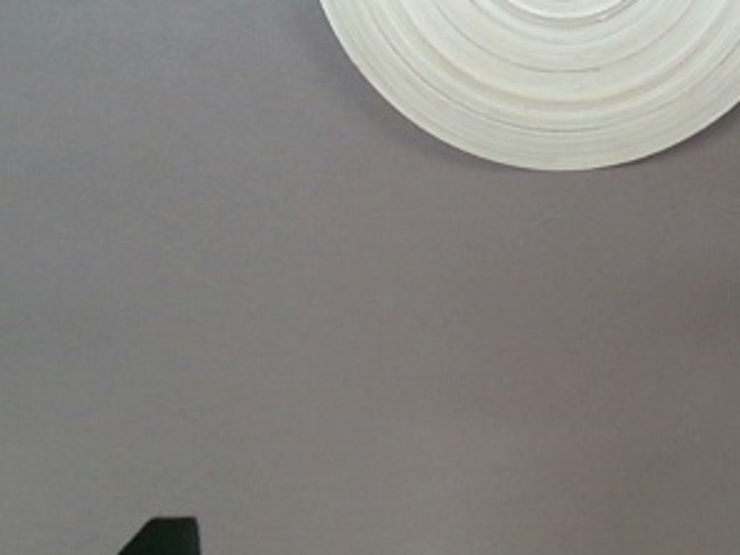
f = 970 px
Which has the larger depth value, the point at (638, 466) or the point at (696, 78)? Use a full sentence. Of the point at (638, 466) and the point at (696, 78), the more remote from the camera is the point at (638, 466).
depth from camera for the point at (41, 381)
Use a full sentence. Seen from the camera, the point at (41, 381) lies at a depth of 71.9 centimetres.
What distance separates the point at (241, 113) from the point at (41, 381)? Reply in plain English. Straight-line distance, the point at (241, 113) to the point at (41, 381): 23.7 centimetres.
